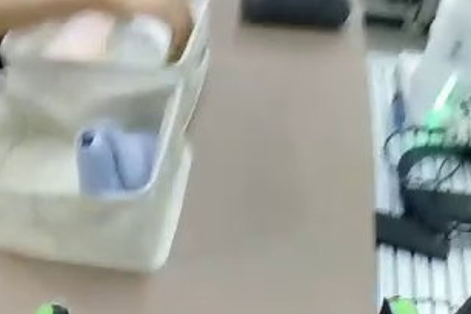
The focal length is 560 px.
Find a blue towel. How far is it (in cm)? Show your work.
Position in the image: (116, 159)
Edge pixels: (116, 126), (116, 194)
Apparent size = 194 - 126 = 68 px
Physical size ≈ 7.4 cm
Distance from the camera = focal length · physical size / apparent size = 560 · 7.4 / 68 = 60.9 cm
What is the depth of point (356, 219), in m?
0.738
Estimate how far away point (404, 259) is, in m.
0.858
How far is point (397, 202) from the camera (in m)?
0.940
